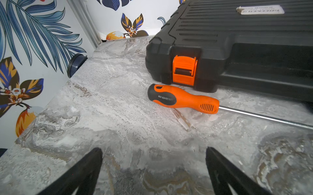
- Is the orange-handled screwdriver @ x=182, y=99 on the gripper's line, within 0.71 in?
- No.
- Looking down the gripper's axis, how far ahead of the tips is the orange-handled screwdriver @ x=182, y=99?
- 3.2 in.
